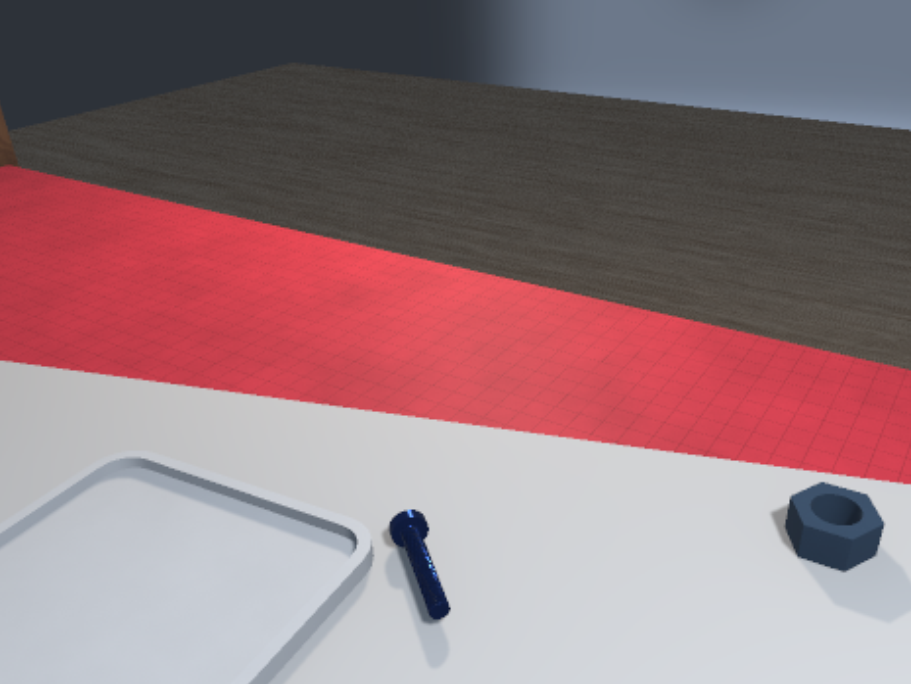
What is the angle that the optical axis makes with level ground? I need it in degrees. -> 28
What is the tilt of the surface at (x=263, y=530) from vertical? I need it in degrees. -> 90
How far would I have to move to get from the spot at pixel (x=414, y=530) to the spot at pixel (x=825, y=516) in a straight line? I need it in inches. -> 8
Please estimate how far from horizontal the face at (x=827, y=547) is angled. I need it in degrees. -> 90
